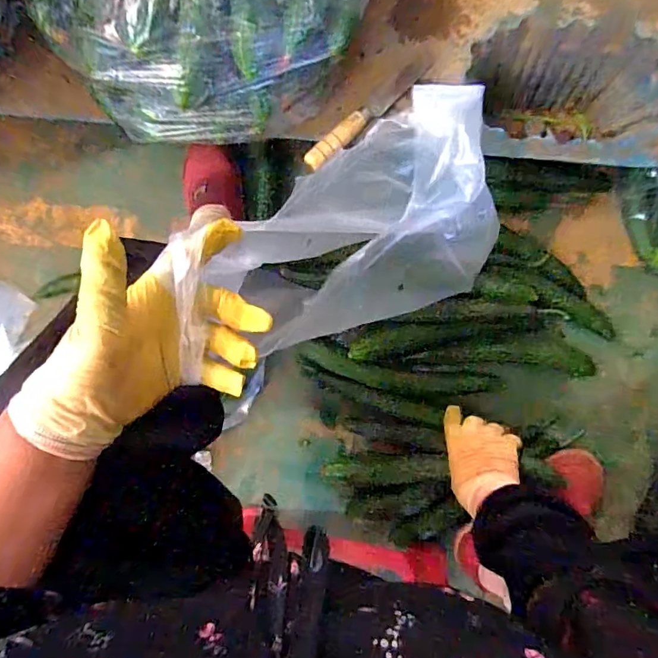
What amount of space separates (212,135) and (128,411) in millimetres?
351

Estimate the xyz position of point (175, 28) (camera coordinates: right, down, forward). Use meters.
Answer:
(-0.136, -0.268, 0.401)

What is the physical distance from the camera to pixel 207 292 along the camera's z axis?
32.3cm

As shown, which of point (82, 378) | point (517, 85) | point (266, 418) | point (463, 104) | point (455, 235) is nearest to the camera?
point (82, 378)

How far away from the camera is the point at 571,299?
0.64 m

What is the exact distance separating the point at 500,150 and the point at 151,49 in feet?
1.27

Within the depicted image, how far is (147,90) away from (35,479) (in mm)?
366

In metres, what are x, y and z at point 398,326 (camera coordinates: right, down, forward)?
(0.098, -0.003, 0.647)

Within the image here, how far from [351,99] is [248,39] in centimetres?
16.6

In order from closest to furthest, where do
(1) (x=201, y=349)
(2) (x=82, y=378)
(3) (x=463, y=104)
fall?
(2) (x=82, y=378) < (1) (x=201, y=349) < (3) (x=463, y=104)

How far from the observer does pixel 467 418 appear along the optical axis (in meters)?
0.62

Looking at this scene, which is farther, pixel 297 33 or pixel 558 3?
pixel 558 3

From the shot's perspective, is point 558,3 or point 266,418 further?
point 266,418

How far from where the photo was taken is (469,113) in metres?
0.40

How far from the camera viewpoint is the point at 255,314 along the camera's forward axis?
314 millimetres

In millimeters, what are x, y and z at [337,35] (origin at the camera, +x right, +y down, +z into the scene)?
(9, -289, 444)

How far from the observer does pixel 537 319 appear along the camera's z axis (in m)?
0.64

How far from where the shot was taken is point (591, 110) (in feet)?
2.05

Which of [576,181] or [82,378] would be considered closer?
[82,378]

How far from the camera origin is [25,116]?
2.194 feet

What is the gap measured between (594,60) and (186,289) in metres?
0.58

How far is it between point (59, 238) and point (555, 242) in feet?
2.61

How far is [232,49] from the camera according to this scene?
415mm
